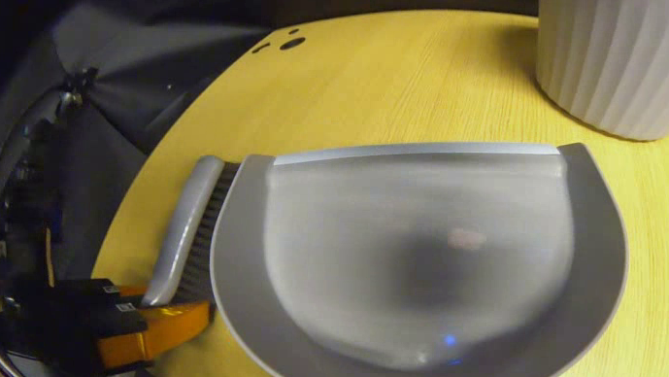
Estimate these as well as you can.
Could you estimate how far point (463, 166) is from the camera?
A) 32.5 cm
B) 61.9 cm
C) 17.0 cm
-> C
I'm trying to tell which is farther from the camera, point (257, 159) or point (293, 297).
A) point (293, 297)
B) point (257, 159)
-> B
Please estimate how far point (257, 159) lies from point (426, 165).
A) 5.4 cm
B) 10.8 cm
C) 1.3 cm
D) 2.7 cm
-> B
